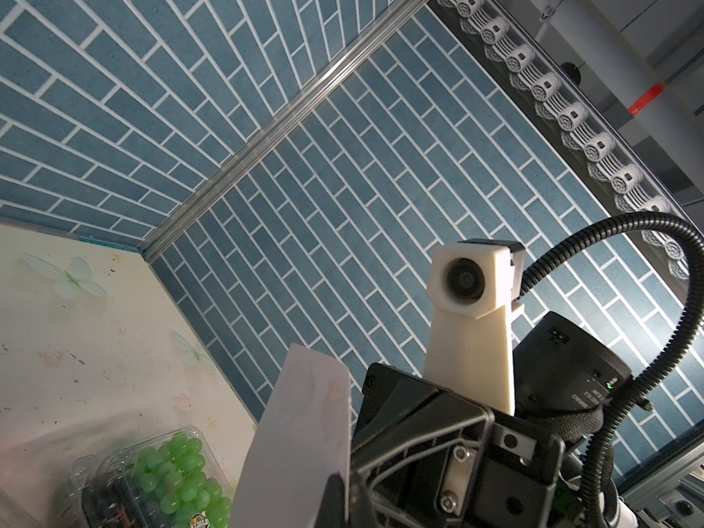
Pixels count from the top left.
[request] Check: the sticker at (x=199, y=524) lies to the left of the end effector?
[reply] yes
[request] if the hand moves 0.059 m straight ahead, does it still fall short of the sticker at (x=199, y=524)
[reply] yes
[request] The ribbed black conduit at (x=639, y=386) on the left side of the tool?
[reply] no
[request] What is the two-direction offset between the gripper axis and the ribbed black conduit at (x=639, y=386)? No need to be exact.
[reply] right: 0.17 m; down: 0.04 m
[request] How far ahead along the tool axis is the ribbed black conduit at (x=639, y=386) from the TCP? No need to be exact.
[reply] 0.08 m
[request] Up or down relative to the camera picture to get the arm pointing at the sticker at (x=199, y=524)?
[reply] down
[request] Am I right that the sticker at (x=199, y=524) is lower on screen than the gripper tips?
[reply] yes
